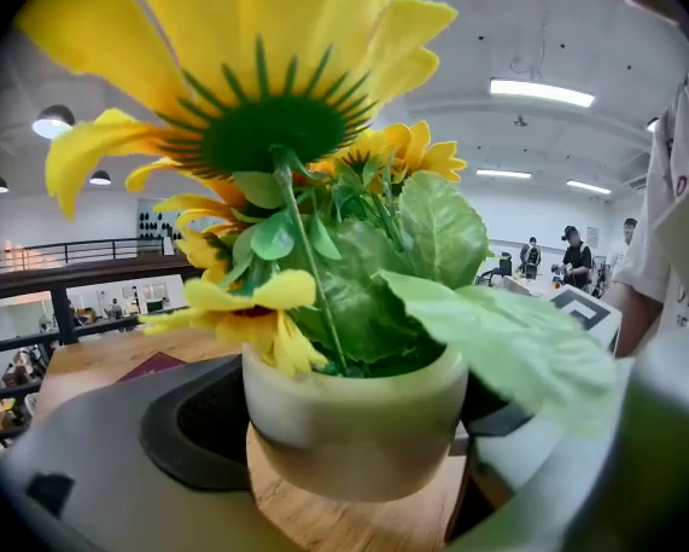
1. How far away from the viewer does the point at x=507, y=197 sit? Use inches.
142.1in.
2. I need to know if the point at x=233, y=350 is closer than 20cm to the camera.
No.
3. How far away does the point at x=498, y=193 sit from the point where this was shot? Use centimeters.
370.8cm.
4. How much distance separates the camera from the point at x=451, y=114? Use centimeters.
216.2cm.
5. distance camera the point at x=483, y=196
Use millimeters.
3949mm.
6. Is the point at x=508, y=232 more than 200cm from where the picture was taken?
Yes.
